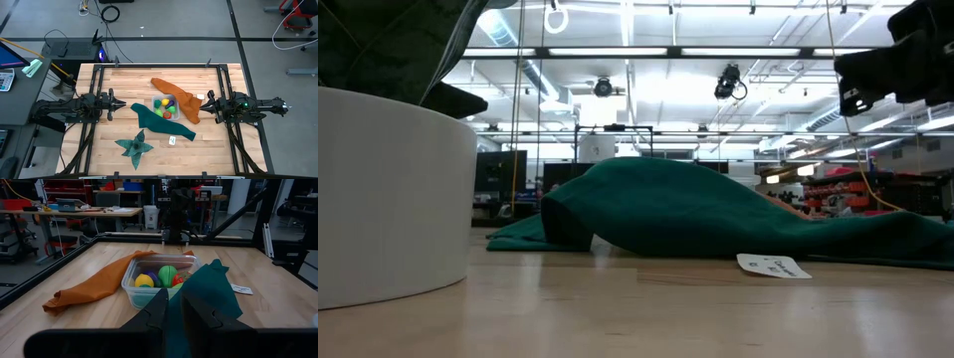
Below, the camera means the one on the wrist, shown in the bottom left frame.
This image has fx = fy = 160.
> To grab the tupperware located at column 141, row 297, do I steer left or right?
left
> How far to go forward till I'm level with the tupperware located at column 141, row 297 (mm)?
around 170mm
